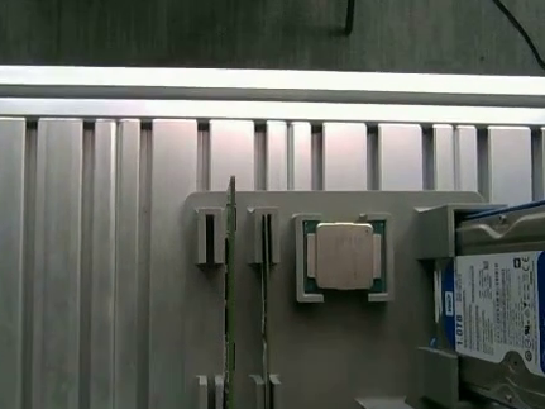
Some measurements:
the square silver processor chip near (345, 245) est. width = 3.8 centimeters
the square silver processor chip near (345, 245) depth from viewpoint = 32.5 centimeters
